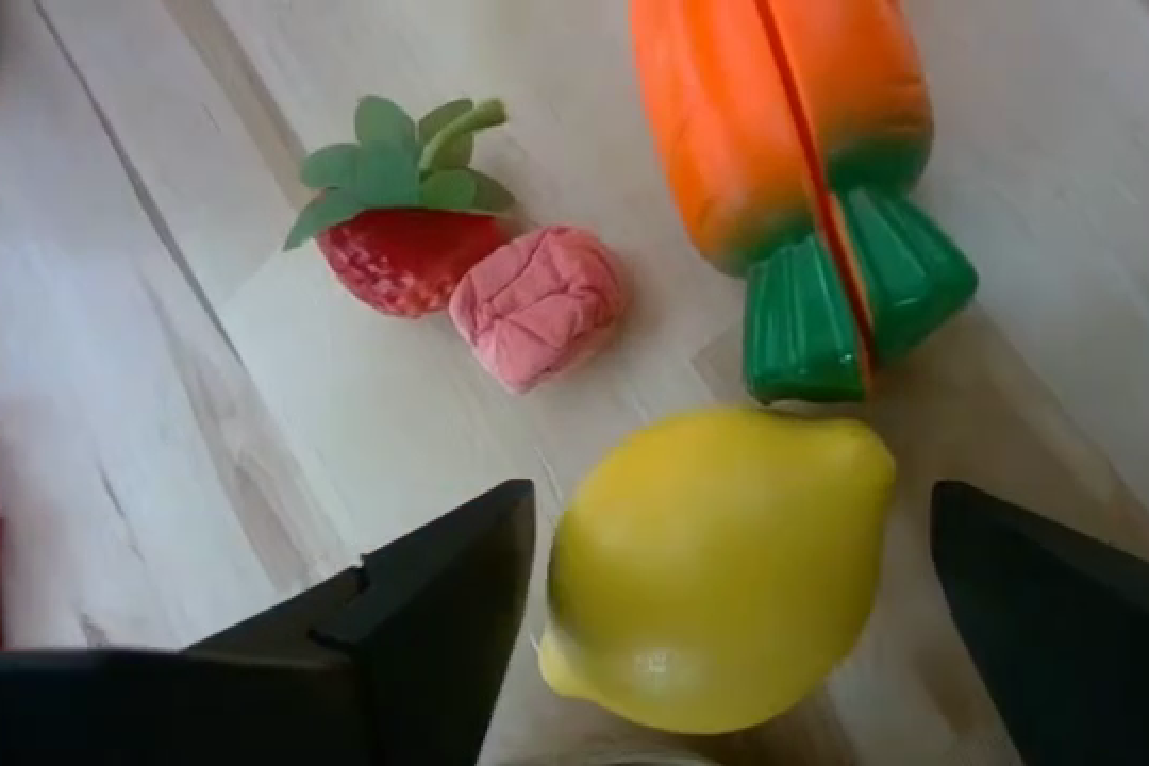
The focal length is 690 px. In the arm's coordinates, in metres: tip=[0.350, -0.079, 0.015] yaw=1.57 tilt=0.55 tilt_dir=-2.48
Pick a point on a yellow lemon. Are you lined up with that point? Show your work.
Yellow lemon: pixel (718, 564)
Where the gripper would land: (735, 510)
Gap right in the picture ≈ 0.001 m
Gap up in the picture ≈ -0.007 m
Picture right, in the arm's axes = (cos(yaw), sin(yaw)) = (cos(1.57), sin(1.57)) = (0.001, 1.000)
Picture up, in the arm's axes = (-sin(yaw), cos(yaw)) = (-1.000, 0.001)
Move = gap right × picture right + gap up × picture up = 0.001 × (0.001, 1.000) + (-0.007) × (-1.000, 0.001) = (0.007, 0.001) m
Target = tip + move = (0.350, -0.079) + (0.007, 0.001) = (0.357, -0.078) m
Length of the move = √(0.007² + 0.001²) = 0.007 m
Lined up (within 0.02 m)? 0.007 < 0.02, so yes
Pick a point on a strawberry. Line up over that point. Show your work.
Strawberry: pixel (401, 224)
Where the gripper would land: (735, 510)
Gap right in the picture ≈ -0.060 m
Gap up in the picture ≈ 0.051 m
Picture right, in the arm's axes = (cos(yaw), sin(yaw)) = (cos(1.57), sin(1.57)) = (0.001, 1.000)
Picture up, in the arm's axes = (-sin(yaw), cos(yaw)) = (-1.000, 0.001)
Move = gap right × picture right + gap up × picture up = -0.060 × (0.001, 1.000) + 0.051 × (-1.000, 0.001) = (-0.051, -0.060) m
Target = tip + move = (0.350, -0.079) + (-0.051, -0.060) = (0.299, -0.139) m
Length of the move = √((-0.051)² + (-0.060)²) = 0.079 m
Lined up already (within 0.02 m)? 0.079 ≥ 0.02, so no
